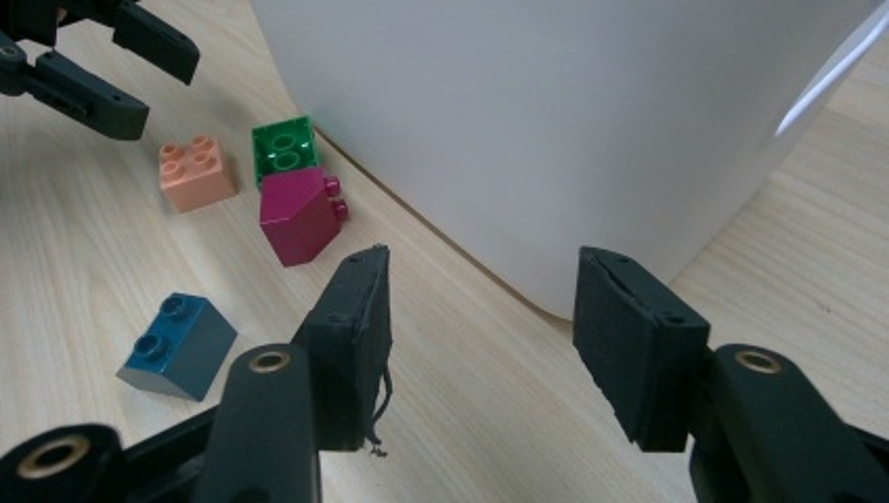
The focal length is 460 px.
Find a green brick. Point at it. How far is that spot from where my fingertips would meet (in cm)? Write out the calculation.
Where the fingertips would meet: pixel (479, 277), depth ≈ 11.2 cm
Green brick: pixel (286, 151), depth ≈ 23.8 cm
Forward = object depth - fingertip depth = 23.8 - 11.2 = 12.6 cm
Right of the fingertips ≈ -9.1 cm
Down from the fingertips ≈ -5.8 cm
Straight-line distance = √(forward² + right² + down²) = √(12.6² + (-9.1)² + (-5.8)²) = 16.6 cm
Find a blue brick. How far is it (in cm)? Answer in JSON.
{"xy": [175, 361], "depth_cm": 16.3}
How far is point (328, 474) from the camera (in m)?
0.160
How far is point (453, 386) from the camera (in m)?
0.177
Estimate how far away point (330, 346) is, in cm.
7.2
